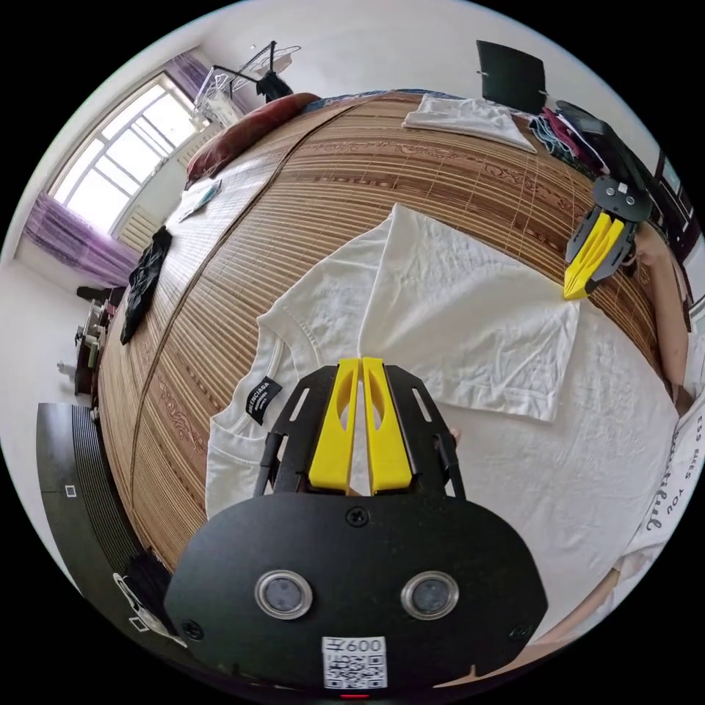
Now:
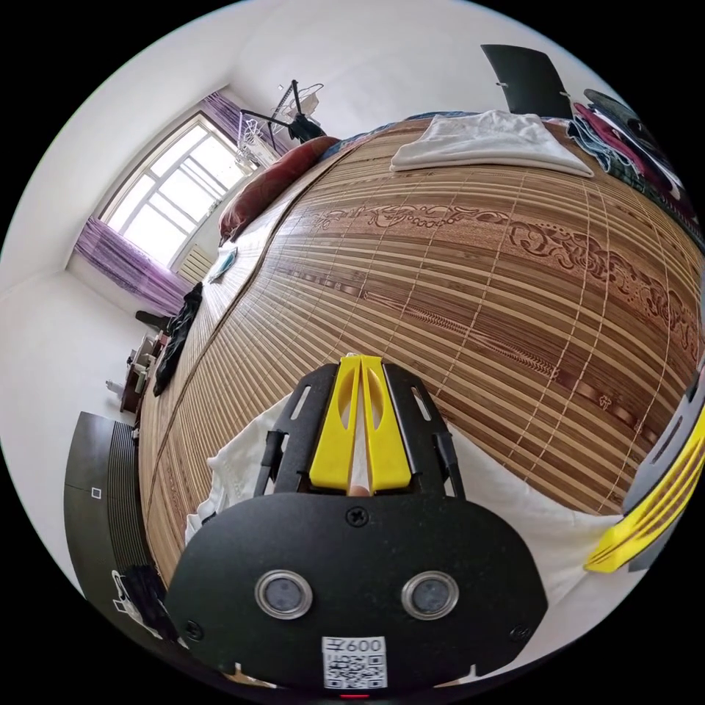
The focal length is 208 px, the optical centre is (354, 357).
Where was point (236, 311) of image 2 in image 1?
[250, 216]
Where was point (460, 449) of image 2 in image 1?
[479, 249]
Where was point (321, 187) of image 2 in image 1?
[333, 128]
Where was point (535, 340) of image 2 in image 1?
[500, 210]
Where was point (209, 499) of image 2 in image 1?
[250, 372]
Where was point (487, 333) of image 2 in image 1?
[477, 206]
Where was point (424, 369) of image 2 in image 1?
[447, 220]
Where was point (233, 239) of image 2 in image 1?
[211, 177]
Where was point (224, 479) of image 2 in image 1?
[278, 332]
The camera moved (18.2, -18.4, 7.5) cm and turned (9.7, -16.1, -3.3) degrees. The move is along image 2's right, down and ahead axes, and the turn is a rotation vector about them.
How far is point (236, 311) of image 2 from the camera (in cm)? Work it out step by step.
Match in image 1: (250, 216)
Lens distortion: too large to triangulate
Depth ≈ 46.7 cm
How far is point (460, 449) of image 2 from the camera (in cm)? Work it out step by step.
Match in image 1: (479, 249)
Lens distortion: too large to triangulate
Depth ≈ 14.2 cm
